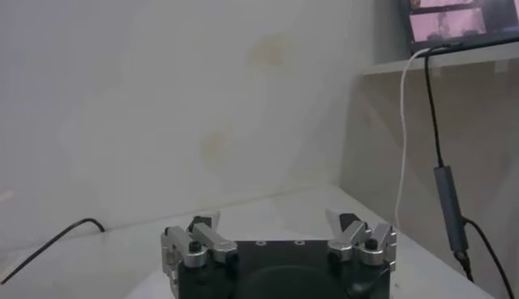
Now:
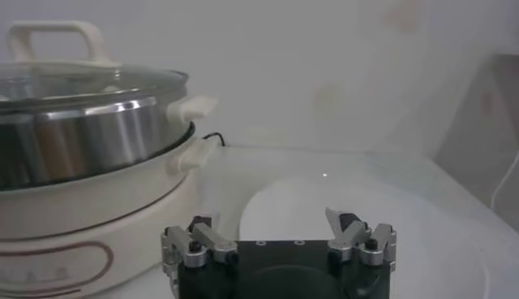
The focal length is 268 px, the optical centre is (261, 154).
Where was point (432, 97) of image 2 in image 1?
[318, 125]
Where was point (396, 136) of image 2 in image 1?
[297, 171]
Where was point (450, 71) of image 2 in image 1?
[326, 97]
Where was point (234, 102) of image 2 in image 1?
[105, 176]
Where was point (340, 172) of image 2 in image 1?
[245, 228]
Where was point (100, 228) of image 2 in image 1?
out of view
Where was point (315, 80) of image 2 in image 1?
[196, 132]
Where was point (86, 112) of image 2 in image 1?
out of view
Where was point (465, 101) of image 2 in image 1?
[348, 123]
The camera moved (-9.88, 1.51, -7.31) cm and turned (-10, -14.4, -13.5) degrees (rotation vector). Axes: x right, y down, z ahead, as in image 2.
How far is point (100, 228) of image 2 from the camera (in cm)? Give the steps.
Match in image 1: out of view, so can't triangulate
Estimated depth ~ 26.1 cm
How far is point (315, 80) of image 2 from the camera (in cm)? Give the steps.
Match in image 1: (196, 132)
Lens distortion: small
Without the rotation = (196, 132) rotated by (10, 14.4, 13.5) degrees = (276, 78)
Parallax in x = 276 - 315 = -39 px
Pixels from centre = 276 - 261 = 15 px
Depth = (focal length * move right - pixels from centre * move ahead) / parallax = (268 * (-9.88) - 15 * (-7.31)) / (-39) = (-2647.84 - (-109.65)) / (-39) = -2538.19 / (-39) = 65.1 cm
